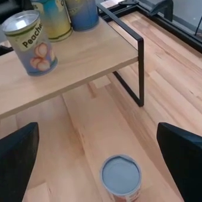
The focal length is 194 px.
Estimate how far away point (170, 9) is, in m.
0.678
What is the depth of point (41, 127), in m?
0.475
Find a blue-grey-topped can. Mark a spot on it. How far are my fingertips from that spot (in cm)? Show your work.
Where the fingertips would meet: pixel (101, 129), depth ≈ 10.9 cm
Blue-grey-topped can: pixel (121, 175), depth ≈ 30.6 cm
Forward = object depth - fingertip depth = 30.6 - 10.9 = 19.7 cm
Right of the fingertips ≈ 5.0 cm
Down from the fingertips ≈ 10.7 cm
Straight-line distance = √(forward² + right² + down²) = √(19.7² + 5.0² + 10.7²) = 23.0 cm
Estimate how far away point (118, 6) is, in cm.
77.8
